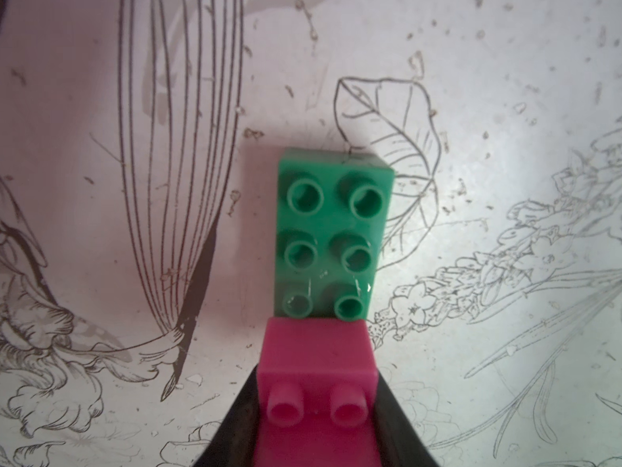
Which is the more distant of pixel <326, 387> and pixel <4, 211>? My answer is pixel <4, 211>.
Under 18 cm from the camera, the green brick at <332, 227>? yes
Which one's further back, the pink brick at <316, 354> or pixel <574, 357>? Probably pixel <574, 357>.
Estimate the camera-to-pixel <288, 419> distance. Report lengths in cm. Estimated at 6.9 cm.
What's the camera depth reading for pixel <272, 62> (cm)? 7.6 cm or so.
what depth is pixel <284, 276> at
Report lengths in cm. That's 8.0 cm.
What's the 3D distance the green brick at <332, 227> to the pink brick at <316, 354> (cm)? Just about 3.3 cm.
